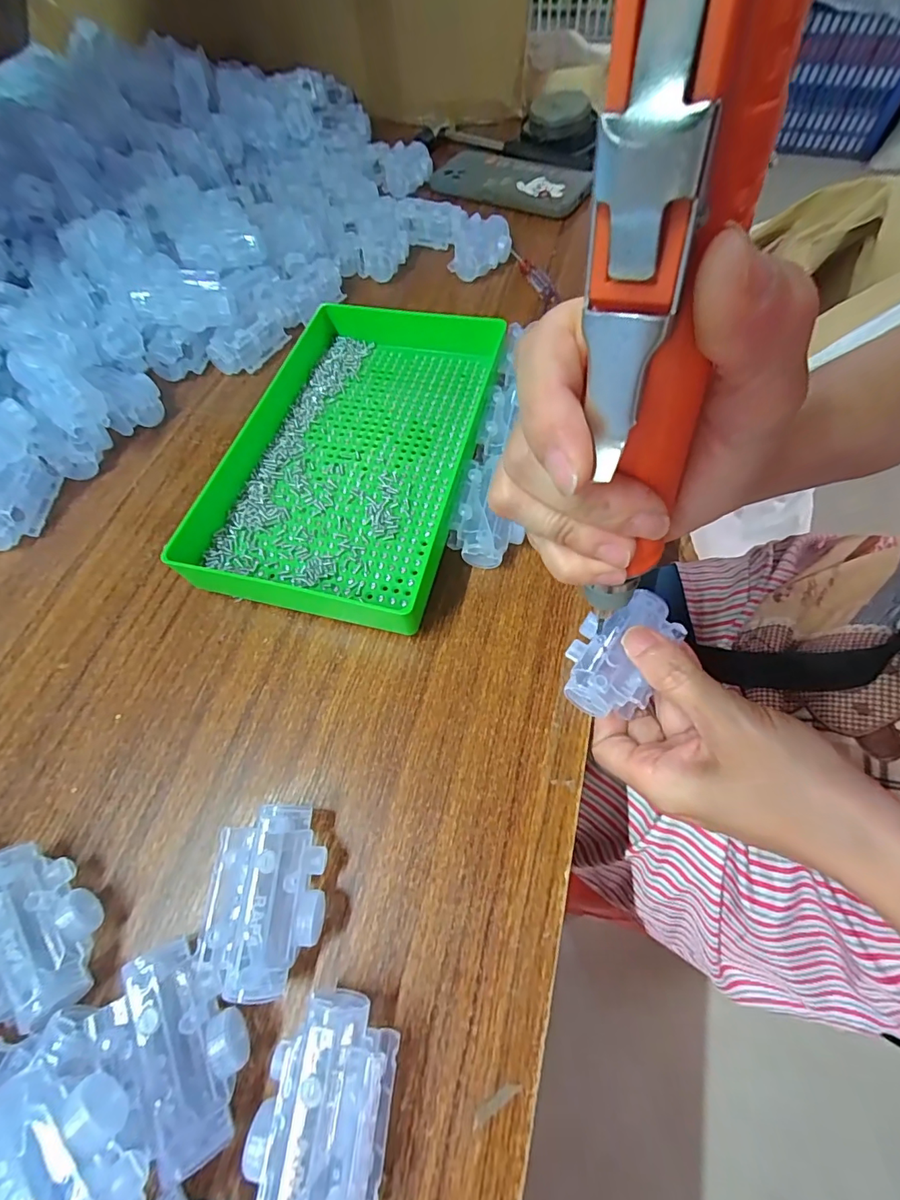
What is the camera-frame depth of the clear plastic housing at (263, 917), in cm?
20.5
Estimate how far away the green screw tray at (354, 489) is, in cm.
31.9
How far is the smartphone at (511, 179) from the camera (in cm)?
49.8
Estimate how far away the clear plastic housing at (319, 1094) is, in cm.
17.0
